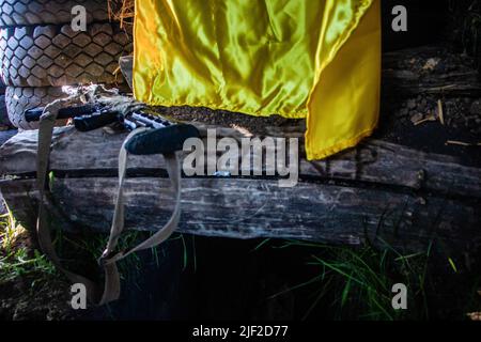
**Give me the depth of the hanging strap loop at pixel column 118, row 216.
1. 37.3 centimeters
2. 62.8 centimeters
3. 105.9 centimeters**
3

**does the camera sit more than 90 centimeters from the surface at column 167, row 71
1. Yes
2. No**
1

**The surface at column 357, row 119 is how far from the camera?
1. 112.2 centimeters
2. 216.7 centimeters
3. 58.0 centimeters**
1

**Between the surface at column 221, row 79 and the surface at column 418, row 205, what's closest to the camera?
1. the surface at column 418, row 205
2. the surface at column 221, row 79**
1

**What distance is there between the hanging strap loop at pixel column 118, row 216 and the surface at column 418, row 205?
1. 59.6 centimeters
2. 16.1 centimeters
3. 31.0 centimeters**
1

**Could you work out the distance between the surface at column 357, row 119 and the surface at column 167, row 71?
1. 50.2 centimeters
2. 82.7 centimeters
3. 30.4 centimeters**
1

